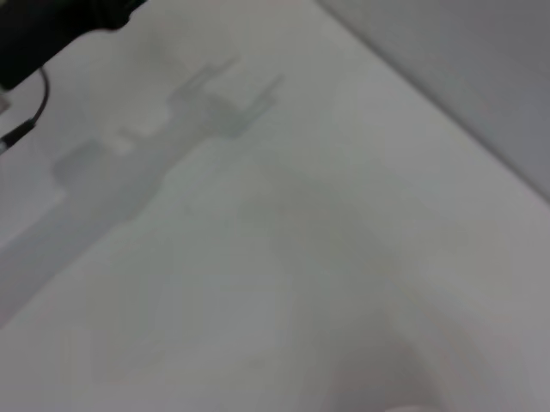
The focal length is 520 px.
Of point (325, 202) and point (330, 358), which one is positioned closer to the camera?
point (330, 358)

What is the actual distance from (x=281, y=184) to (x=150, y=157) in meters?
0.121

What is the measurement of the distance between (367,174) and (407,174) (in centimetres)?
3.2

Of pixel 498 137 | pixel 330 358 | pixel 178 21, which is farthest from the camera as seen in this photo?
pixel 178 21

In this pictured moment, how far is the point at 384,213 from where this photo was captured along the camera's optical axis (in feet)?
1.332

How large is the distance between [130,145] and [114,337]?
0.591 ft

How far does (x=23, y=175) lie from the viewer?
1.510ft

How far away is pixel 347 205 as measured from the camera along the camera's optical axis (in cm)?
41.2

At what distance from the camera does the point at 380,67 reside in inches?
19.55

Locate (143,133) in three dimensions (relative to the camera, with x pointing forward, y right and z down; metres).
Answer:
(0.476, -0.126, -0.068)

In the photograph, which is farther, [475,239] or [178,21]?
[178,21]

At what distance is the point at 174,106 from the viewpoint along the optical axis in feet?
1.618

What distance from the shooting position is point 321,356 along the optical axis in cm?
34.7

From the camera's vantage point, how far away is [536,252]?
37.6 cm

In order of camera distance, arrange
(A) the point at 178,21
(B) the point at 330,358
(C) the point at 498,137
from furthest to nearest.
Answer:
(A) the point at 178,21, (C) the point at 498,137, (B) the point at 330,358

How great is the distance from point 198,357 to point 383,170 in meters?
0.207

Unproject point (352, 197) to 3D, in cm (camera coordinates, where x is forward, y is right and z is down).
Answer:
(41.6, 5.8, -0.8)

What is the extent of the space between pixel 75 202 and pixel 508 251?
13.51 inches

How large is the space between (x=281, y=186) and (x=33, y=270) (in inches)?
8.00

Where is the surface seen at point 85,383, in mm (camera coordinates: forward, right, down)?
(351, -131, 118)

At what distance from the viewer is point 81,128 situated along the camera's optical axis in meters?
0.487

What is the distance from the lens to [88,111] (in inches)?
19.65
